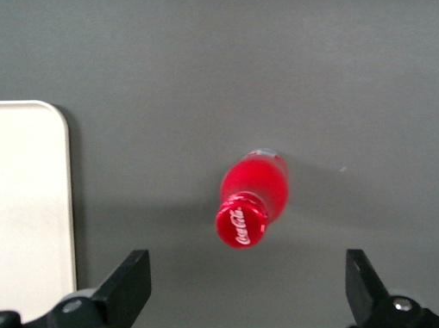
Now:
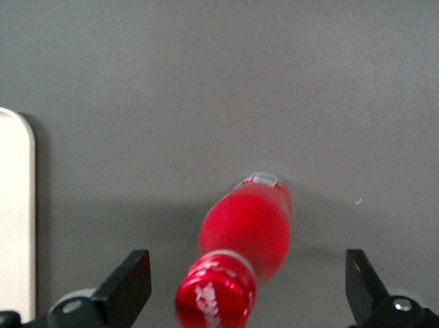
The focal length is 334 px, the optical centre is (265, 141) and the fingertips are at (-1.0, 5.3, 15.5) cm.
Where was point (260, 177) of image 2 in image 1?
[261, 150]
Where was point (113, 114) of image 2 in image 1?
[134, 103]
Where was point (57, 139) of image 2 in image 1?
[87, 128]
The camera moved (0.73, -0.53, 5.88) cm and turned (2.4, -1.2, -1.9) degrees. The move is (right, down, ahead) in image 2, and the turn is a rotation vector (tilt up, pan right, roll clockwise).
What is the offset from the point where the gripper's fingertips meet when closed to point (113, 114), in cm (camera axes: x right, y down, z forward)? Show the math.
Same point in image 1: (134, 103)
Lens distortion: small
Corrected for the turn = (134, 103) rotated by (-2.4, 1.2, 1.9) degrees = (144, 113)
Shift in x = 144 − 113 = 31 px
Pixels from centre = 144 − 265 = -121 px
Depth = (focal length × move right − pixels from centre × move ahead) / shift = (334 × 0.73 − (-121) × 5.88) / 31 = (243.82 − (-711.48)) / 31 = 955.3 / 31 = 30.8 cm
Right of the camera = (x − centre x) × depth / focal length = (113 − 265) × 30.8 / 334 = -14.0 cm
Down from the camera = (y − centre y) × depth / focal length = (114 − 141) × 30.8 / 334 = -2.5 cm
From the fingertips = (right, down, depth) − fingertips = (-14.0, -2.5, 30.8) − (-1.0, 5.3, 15.5) = (-13.0, -7.8, 15.3) cm
Would the fingertips close on that exact spot? no
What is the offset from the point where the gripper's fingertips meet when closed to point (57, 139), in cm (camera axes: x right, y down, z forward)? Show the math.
Same point in image 1: (87, 128)
Lens distortion: small
Corrected for the turn = (87, 128) rotated by (-2.4, 1.2, 1.9) degrees = (96, 136)
Shift in x = 96 − 57 = 39 px
Pixels from centre = 96 − 265 = -169 px
Depth = (focal length × move right − pixels from centre × move ahead) / shift = (334 × 0.73 − (-169) × 5.88) / 39 = (243.82 − (-993.72)) / 39 = 1237.54 / 39 = 31.7 cm
Right of the camera ≈ -20.0 cm
Down from the camera ≈ -0.2 cm
From the fingertips = (right, down, depth) − fingertips = (-20.0, -0.2, 31.7) − (-1.0, 5.3, 15.5) = (-19.0, -5.5, 16.2) cm
Would the fingertips close on that exact spot? no
